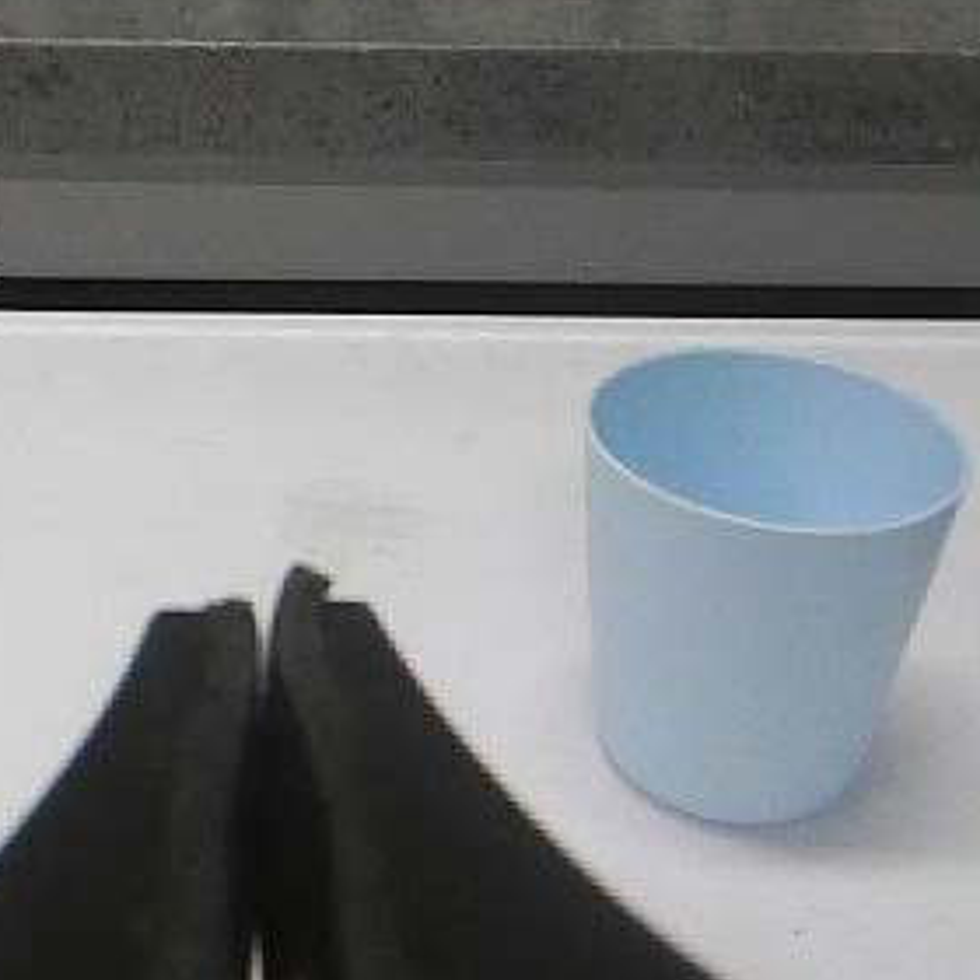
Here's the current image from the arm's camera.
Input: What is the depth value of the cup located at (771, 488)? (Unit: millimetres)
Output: I'd estimate 393 millimetres.
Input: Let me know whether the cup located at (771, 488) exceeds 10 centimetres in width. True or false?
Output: False.
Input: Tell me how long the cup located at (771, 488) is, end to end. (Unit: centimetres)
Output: around 10.0 centimetres
